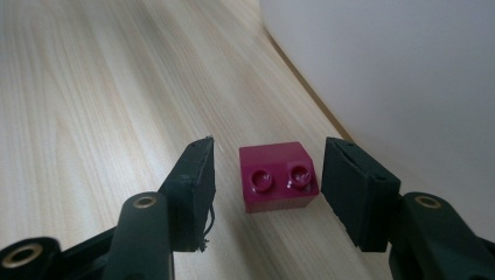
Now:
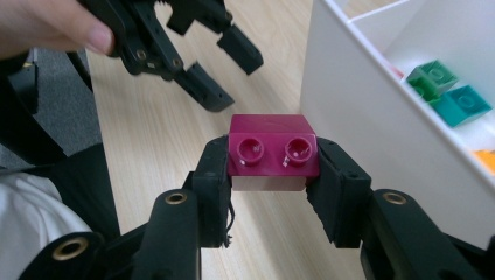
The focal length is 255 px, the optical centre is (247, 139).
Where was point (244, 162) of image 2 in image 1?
moved
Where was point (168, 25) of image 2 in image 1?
out of view
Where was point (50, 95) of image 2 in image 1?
out of view
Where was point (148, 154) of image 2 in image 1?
[13, 103]
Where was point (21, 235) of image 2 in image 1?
out of view
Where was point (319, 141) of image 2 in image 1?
on the gripper
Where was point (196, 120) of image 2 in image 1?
[100, 49]
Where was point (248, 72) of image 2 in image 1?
moved
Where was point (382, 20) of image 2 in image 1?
out of view
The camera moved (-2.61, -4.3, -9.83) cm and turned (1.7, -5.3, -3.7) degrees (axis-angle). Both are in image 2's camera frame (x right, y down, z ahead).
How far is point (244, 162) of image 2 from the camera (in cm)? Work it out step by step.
Match in image 1: it moved, so can't triangulate
Estimated depth ≈ 8.7 cm
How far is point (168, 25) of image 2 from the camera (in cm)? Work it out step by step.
Match in image 1: out of view, so can't triangulate
Estimated depth ≈ 22.3 cm
